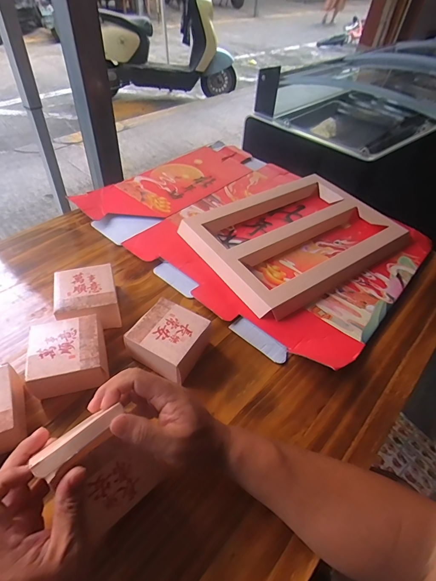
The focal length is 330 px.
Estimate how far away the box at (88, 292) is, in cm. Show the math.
Opposite edges: (53, 296), (117, 296)
Real span: about 9.7 cm
Apparent span = 117 - 53 = 64 px
Depth = focal length * real span / apparent span = 330 * 9.7 / 64 = 50.0 cm
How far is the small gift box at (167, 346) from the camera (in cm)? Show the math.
Opposite edges: (136, 322), (197, 360)
Real span: about 10.2 cm
Apparent span = sqrt((197 - 136)^2 + (360 - 322)^2) = 72 px
Depth = focal length * real span / apparent span = 330 * 10.2 / 72 = 46.7 cm
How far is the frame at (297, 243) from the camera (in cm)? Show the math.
Opposite edges: (178, 228), (409, 239)
Real span: about 46.3 cm
Apparent span = sqrt((409 - 178)^2 + (239 - 228)^2) = 231 px
Depth = focal length * real span / apparent span = 330 * 46.3 / 231 = 66.1 cm
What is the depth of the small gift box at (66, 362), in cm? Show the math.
Opposite edges: (25, 367), (106, 354)
Real span: about 10.9 cm
Apparent span = sqrt((106 - 25)^2 + (367 - 354)^2) = 82 px
Depth = focal length * real span / apparent span = 330 * 10.9 / 82 = 43.9 cm
